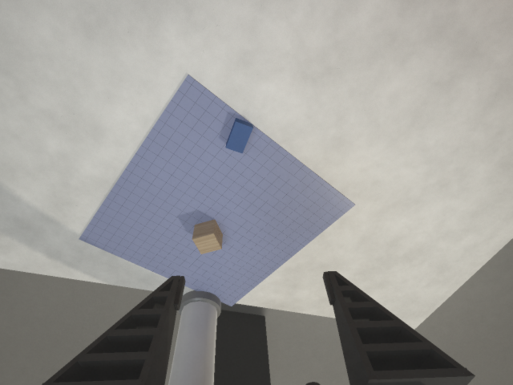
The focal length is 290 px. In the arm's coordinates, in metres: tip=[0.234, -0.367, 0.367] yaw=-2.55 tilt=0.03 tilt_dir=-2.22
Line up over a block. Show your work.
Block: pixel (239, 135)
Where the gripper would land: (244, 103)
Offset right in the picture ≈ -0.008 m
Offset up in the picture ≈ -0.039 m
Picture right, in the arm's axes = (cos(yaw), sin(yaw)) = (cos(-2.55), sin(-2.55)) = (-0.830, -0.558)
Picture up, in the arm's axes = (-sin(yaw), cos(yaw)) = (0.558, -0.830)
Move = offset right × picture right + offset up × picture up = -0.008 × (-0.830, -0.558) + (-0.039) × (0.558, -0.830) = (-0.015, 0.037) m
Goal = tip + move = (0.234, -0.367) + (-0.015, 0.037) = (0.219, -0.330) m
Length of the move = √((-0.015)² + 0.037²) = 0.040 m
Lined up before the move (within 0.02 m)? 0.040 ≥ 0.02, so no
